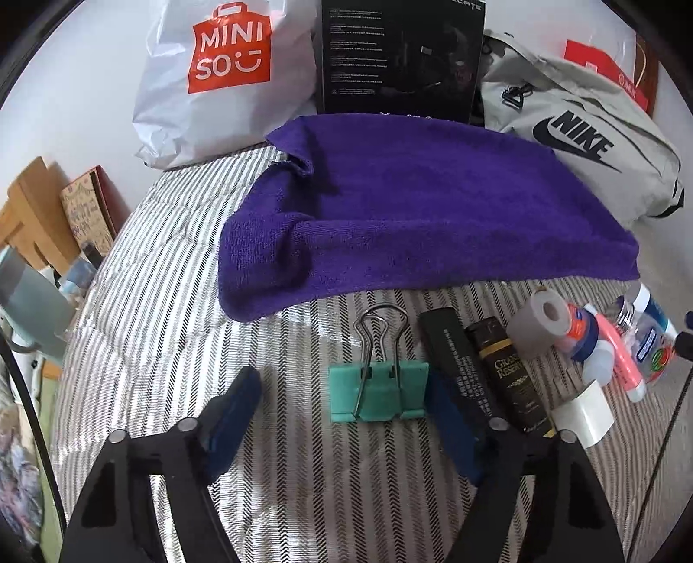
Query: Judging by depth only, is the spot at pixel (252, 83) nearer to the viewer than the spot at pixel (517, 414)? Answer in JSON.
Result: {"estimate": false}
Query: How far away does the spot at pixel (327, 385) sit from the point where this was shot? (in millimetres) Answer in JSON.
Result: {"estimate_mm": 118}
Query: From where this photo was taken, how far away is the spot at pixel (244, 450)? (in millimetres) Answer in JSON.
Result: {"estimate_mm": 100}
